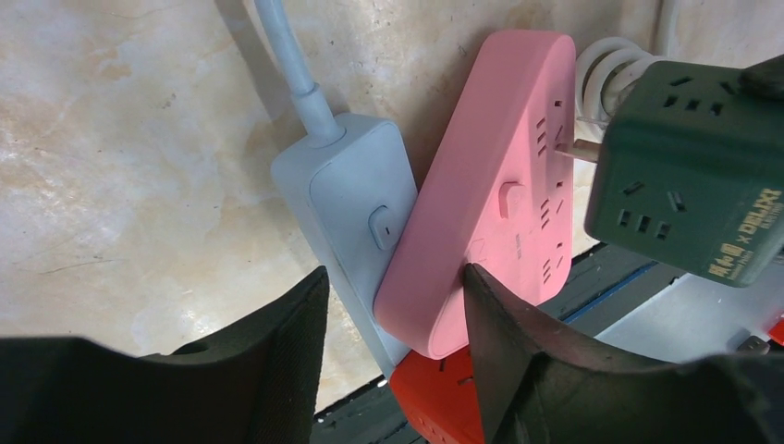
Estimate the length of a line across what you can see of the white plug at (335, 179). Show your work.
Physical size ≈ 4.6 cm
Opposite edges: (289, 206), (402, 143)
Apparent size = √((402 - 289)² + (206 - 143)²) = 129 px
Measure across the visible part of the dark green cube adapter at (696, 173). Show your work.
Physical size ≈ 7.1 cm
Opposite edges: (677, 266), (719, 66)
Apparent size = √((719 - 677)² + (266 - 66)²) = 204 px
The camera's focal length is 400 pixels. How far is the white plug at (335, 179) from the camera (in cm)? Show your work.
Depth = focal length · physical size / apparent size = 400 · 4.6 / 129 = 14.3 cm
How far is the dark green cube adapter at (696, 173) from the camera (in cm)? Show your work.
Depth = focal length · physical size / apparent size = 400 · 7.1 / 204 = 13.9 cm
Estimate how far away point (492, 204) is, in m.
0.15
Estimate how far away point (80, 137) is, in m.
0.12
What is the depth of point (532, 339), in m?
0.08
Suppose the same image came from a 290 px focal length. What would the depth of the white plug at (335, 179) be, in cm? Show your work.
Depth = focal length · physical size / apparent size = 290 · 4.6 / 129 = 10.3 cm
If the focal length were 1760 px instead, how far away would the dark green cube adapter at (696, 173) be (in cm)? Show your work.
Depth = focal length · physical size / apparent size = 1760 · 7.1 / 204 = 61.3 cm
